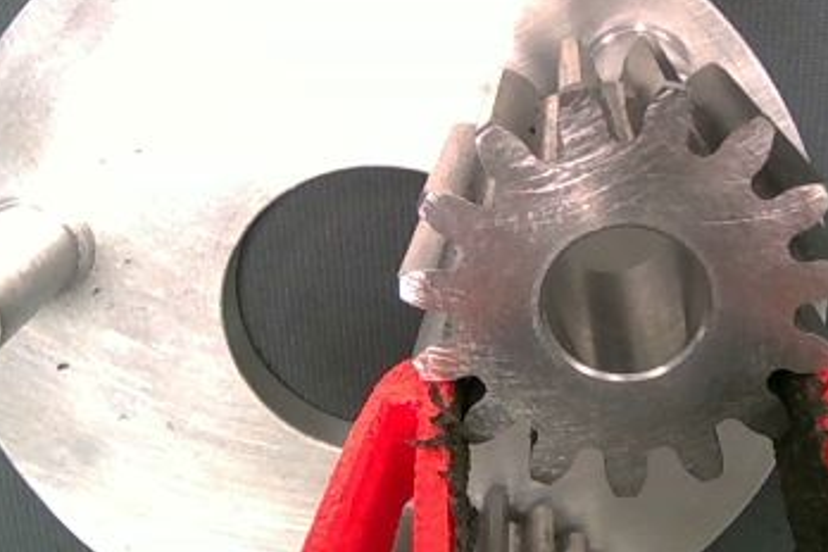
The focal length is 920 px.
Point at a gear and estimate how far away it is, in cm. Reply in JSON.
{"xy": [546, 265], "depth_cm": 8.1}
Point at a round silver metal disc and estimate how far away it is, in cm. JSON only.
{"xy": [298, 22], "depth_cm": 12.8}
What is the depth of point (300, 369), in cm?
15.3
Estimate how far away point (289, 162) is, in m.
0.134
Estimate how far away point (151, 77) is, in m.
0.130
